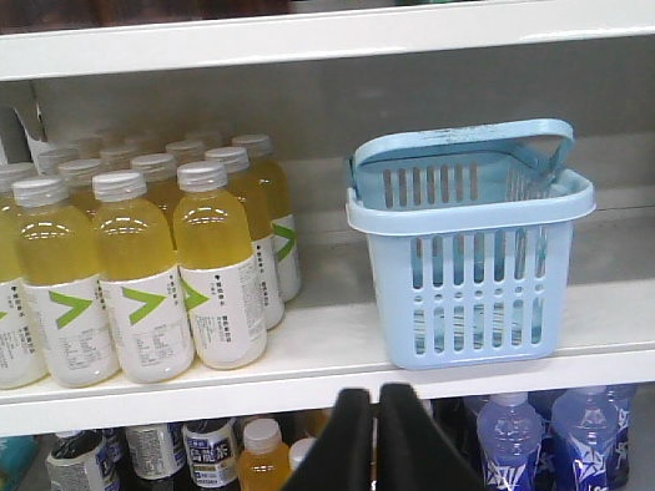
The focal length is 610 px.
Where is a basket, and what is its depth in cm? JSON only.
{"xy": [465, 212], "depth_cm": 45.9}
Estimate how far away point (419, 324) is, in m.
0.518
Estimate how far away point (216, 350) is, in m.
0.555
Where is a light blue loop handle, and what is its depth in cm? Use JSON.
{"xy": [418, 142], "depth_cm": 46.3}
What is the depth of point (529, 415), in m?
0.674
